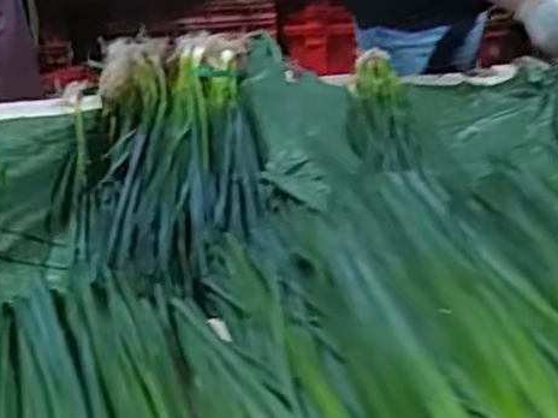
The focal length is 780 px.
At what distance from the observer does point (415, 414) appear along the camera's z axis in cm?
53.3

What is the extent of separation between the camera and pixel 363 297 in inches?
25.54

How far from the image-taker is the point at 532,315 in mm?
600

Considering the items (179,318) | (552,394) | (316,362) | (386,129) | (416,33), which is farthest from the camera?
(416,33)

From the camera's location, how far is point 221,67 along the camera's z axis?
4.326 ft

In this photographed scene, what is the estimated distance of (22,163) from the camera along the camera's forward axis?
1.127m

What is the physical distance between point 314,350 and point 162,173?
0.414m

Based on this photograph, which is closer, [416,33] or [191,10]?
[416,33]

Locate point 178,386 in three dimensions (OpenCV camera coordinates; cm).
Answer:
(-9.2, 16.2, 71.0)

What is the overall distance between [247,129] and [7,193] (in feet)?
1.122

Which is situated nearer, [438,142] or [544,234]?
[544,234]

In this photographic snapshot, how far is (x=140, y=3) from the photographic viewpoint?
2590mm

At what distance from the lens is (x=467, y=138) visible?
3.909 ft

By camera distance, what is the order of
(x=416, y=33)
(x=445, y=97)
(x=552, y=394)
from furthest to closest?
(x=416, y=33), (x=445, y=97), (x=552, y=394)

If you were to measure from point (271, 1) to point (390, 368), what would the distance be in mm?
2310

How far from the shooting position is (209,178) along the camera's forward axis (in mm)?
1007

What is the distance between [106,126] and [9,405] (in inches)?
23.67

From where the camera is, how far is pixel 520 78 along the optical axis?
134.1cm

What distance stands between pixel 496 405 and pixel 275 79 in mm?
823

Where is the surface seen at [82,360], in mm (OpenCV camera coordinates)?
(-178, 138, 701)

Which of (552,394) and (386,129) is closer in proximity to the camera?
(552,394)

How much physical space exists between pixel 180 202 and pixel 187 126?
0.167 m

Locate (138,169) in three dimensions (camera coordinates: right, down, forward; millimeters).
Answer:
(-184, -51, 1021)
